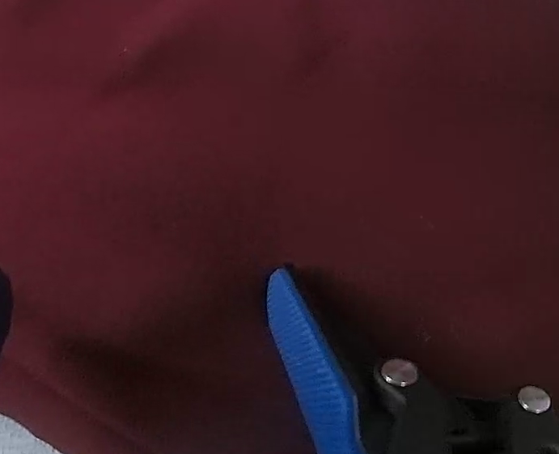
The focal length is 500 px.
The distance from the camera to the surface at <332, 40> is 143 millimetres.
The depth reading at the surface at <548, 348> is 129 millimetres.
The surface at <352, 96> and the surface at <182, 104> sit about 51 millimetres from each other.
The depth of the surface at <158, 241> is 141 millimetres.
